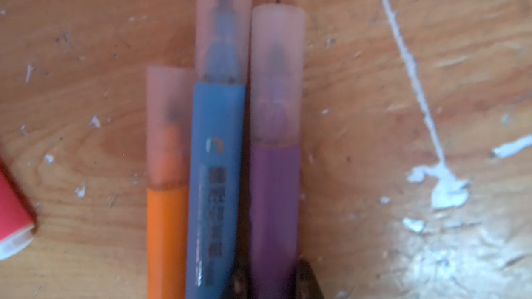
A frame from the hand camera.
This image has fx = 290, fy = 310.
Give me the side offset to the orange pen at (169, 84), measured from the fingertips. Left 2.9 cm
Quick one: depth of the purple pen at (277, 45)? 8.0 cm
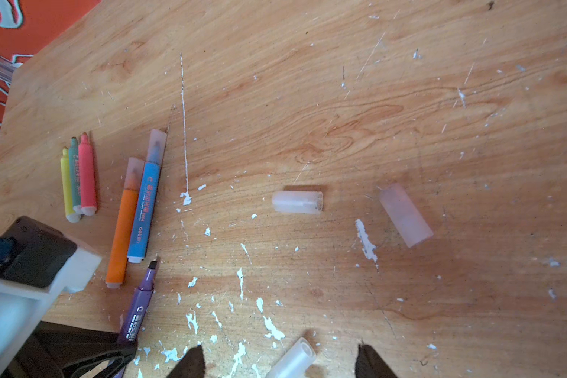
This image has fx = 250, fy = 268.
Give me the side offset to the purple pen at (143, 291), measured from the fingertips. Left 13.0 cm
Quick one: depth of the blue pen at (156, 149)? 27.2 cm
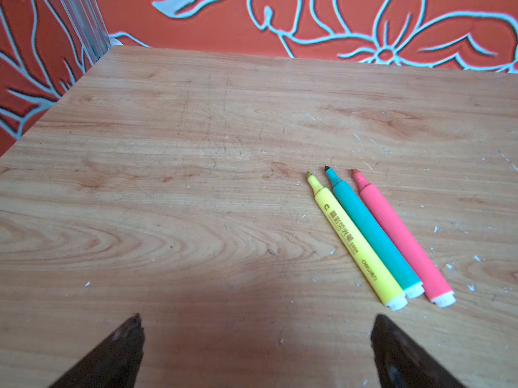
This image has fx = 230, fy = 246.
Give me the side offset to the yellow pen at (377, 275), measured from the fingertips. Right 8.9 cm
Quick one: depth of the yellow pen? 16.3 cm
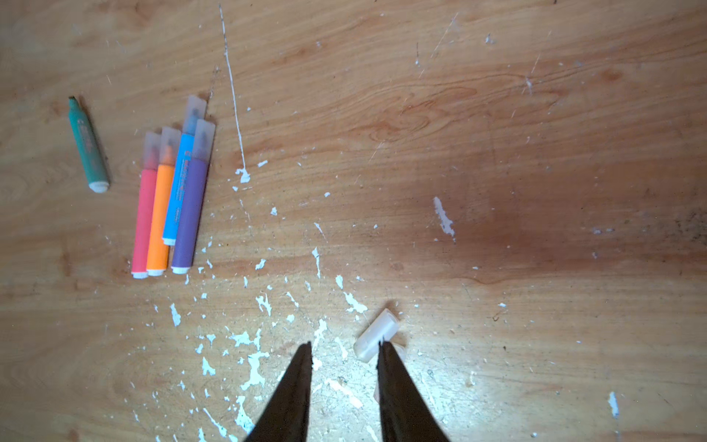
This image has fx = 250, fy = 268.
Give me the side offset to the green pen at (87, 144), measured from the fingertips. Left 28.2 cm
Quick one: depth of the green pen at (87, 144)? 27.4 cm
